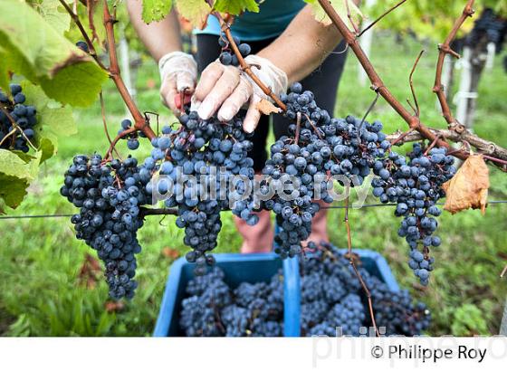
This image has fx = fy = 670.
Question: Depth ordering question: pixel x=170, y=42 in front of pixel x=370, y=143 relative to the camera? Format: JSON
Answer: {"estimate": false}

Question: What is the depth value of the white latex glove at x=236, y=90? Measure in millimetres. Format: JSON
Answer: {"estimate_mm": 1035}

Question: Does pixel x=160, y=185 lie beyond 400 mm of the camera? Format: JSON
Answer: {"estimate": true}

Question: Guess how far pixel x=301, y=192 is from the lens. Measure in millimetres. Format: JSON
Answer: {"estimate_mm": 980}

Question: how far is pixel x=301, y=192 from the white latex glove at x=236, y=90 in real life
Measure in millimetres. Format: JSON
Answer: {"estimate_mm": 192}

